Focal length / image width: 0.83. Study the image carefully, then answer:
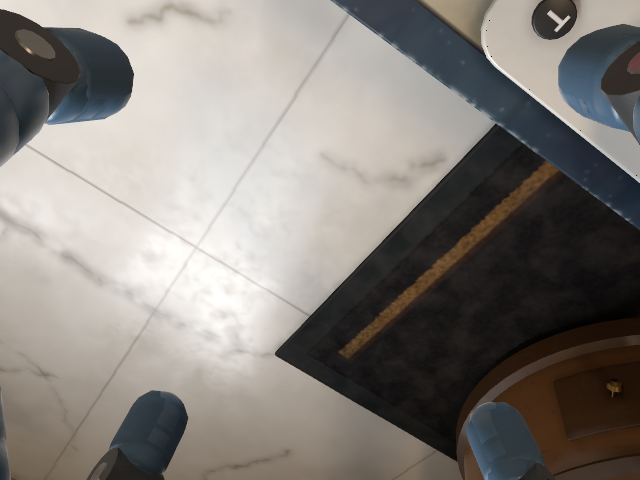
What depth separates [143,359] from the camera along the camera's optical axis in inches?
42.44

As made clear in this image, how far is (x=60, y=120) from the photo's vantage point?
123 millimetres

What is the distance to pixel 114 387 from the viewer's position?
1.14 meters

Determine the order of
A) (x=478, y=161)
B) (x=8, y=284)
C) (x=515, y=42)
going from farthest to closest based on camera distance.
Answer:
(x=8, y=284) → (x=478, y=161) → (x=515, y=42)

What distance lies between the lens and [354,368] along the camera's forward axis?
3.249 feet

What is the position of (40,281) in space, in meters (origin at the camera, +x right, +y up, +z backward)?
(-0.521, -0.077, -1.000)

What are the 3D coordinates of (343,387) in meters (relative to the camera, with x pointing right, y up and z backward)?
(0.045, -0.281, -1.024)

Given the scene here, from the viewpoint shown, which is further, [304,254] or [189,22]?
[304,254]

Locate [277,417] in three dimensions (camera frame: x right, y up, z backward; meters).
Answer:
(-0.088, -0.368, -1.114)

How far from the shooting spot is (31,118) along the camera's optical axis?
101 mm

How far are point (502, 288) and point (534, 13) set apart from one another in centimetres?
66.4

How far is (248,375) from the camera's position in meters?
1.05

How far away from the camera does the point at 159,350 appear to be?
1.05 m

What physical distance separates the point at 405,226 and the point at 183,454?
0.81 meters

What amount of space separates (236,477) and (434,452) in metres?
0.48

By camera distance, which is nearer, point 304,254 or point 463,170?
point 463,170

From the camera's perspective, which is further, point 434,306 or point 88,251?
point 88,251

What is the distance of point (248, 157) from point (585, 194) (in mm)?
474

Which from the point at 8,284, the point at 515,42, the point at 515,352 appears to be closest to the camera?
the point at 515,42

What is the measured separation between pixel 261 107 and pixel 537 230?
43.0 cm

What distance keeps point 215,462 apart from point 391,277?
2.269 feet

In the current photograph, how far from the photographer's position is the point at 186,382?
109.7 cm

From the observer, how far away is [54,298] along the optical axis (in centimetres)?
102.0
